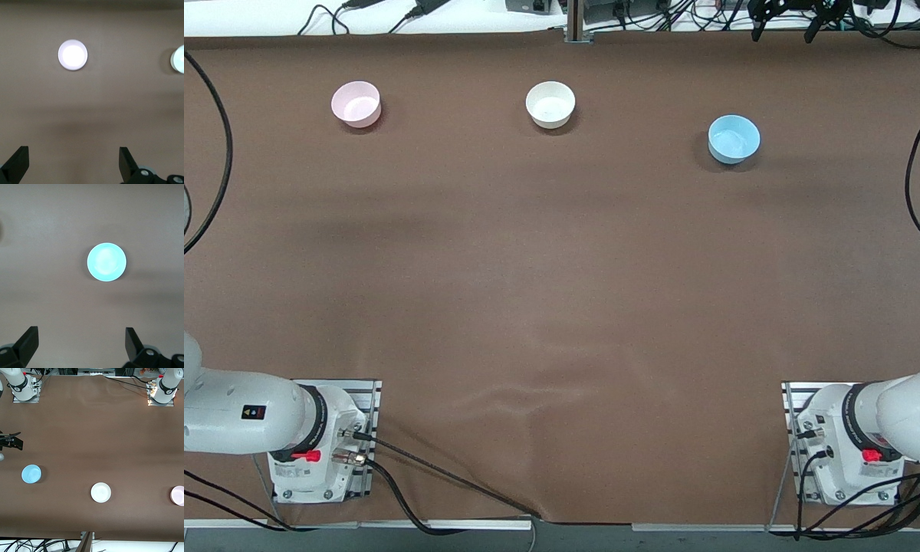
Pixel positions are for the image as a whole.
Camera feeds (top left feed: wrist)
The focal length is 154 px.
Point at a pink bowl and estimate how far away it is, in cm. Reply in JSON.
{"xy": [73, 54], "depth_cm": 60.7}
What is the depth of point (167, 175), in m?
0.674
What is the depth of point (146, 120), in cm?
64.9
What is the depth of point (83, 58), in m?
0.609
